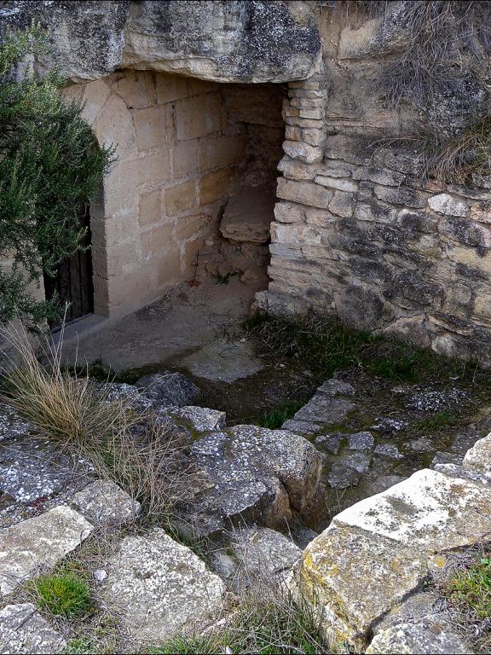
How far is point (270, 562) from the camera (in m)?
3.219
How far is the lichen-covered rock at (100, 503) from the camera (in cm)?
328.9
